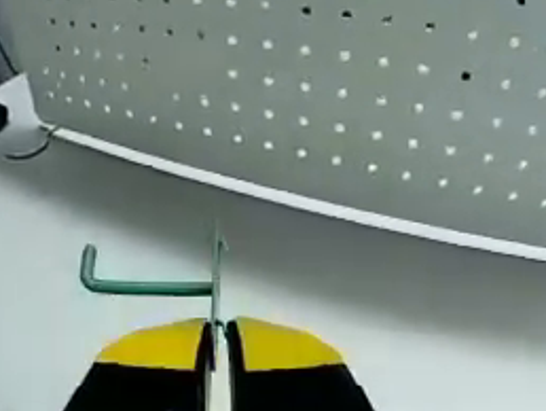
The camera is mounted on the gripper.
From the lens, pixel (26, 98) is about 49 cm away.
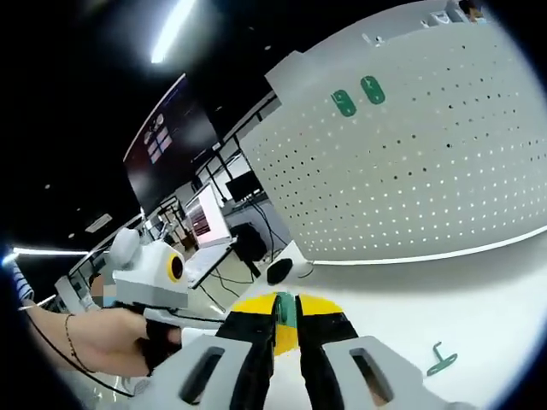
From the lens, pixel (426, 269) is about 25 cm away.
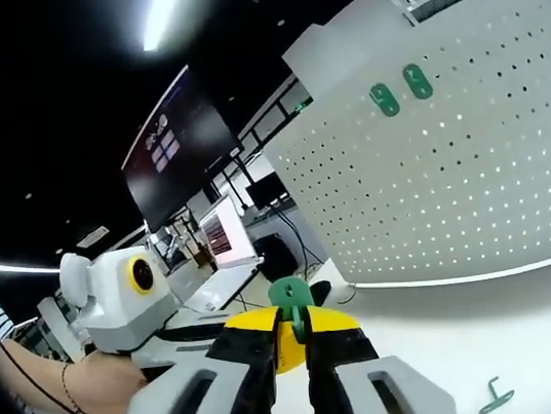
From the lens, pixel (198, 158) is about 62 cm away.
